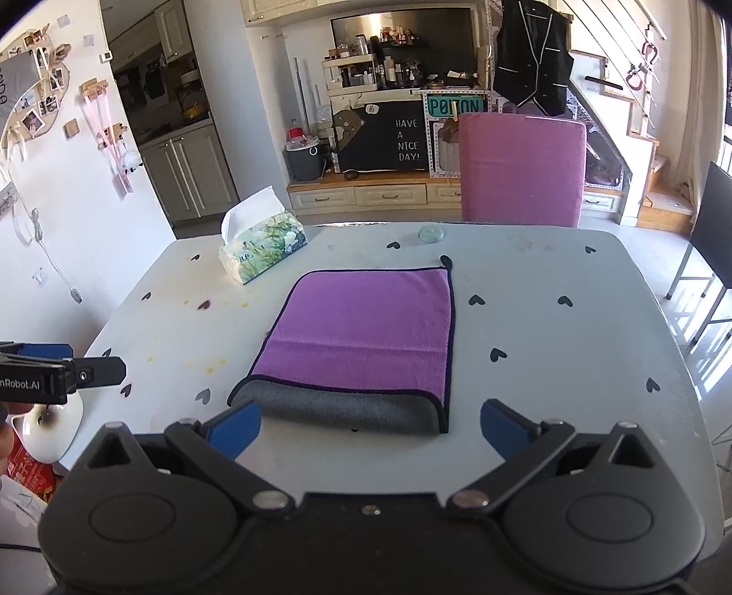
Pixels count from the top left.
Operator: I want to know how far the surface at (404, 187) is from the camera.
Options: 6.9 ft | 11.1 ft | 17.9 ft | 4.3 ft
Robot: 6.9 ft
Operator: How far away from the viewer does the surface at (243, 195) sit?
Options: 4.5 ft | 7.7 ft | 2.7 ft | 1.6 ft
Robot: 7.7 ft
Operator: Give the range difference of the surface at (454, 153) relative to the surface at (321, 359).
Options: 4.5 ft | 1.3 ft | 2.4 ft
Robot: 4.5 ft
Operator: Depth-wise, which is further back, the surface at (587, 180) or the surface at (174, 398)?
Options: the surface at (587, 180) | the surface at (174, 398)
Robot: the surface at (587, 180)
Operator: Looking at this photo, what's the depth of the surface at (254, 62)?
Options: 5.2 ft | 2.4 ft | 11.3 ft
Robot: 5.2 ft
